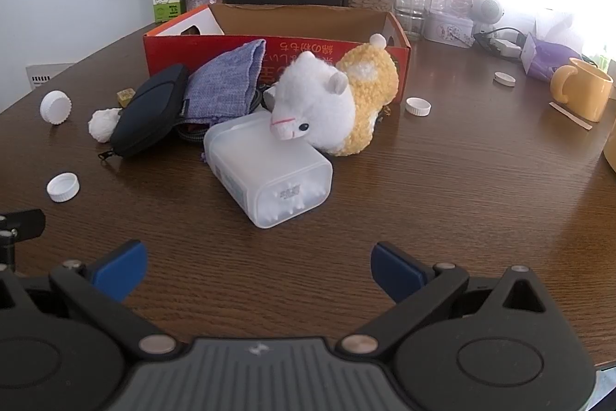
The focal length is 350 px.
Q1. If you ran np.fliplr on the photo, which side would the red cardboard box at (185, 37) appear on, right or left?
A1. Right

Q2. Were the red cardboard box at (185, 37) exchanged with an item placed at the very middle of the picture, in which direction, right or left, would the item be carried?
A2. Left

